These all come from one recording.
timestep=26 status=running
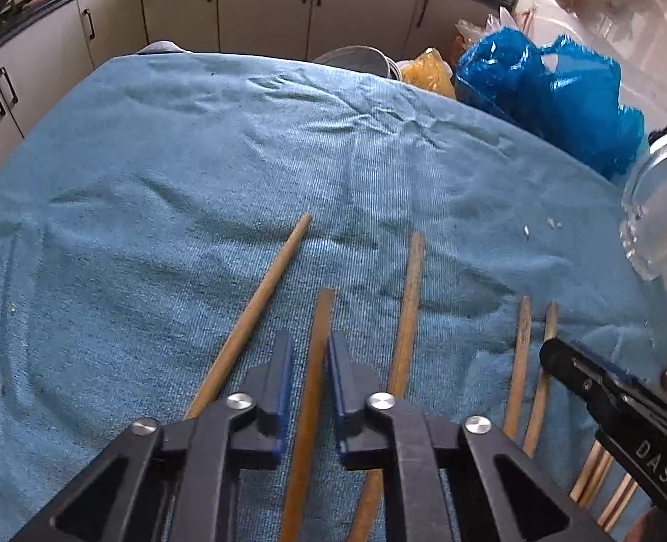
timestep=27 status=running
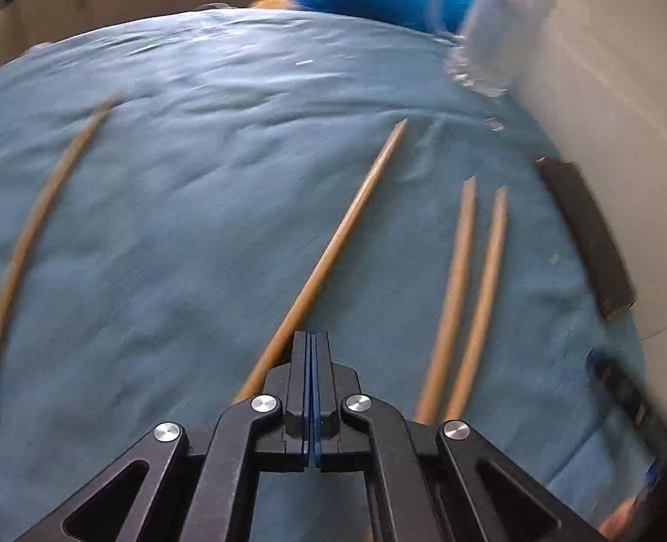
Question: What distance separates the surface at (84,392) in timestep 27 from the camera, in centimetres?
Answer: It's about 9.1 cm away.

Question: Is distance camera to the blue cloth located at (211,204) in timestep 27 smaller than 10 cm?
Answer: No.

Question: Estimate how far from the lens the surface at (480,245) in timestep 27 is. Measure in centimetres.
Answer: The depth is 17.3 cm.

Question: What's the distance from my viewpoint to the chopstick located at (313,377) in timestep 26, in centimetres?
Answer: Around 11.9 cm.

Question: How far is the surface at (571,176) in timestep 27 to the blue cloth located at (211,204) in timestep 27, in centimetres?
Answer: Close to 32.1 cm.

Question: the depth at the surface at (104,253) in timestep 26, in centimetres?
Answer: I'd say 12.6 cm.

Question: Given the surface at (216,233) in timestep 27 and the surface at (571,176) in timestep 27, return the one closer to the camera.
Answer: That's the surface at (216,233) in timestep 27.

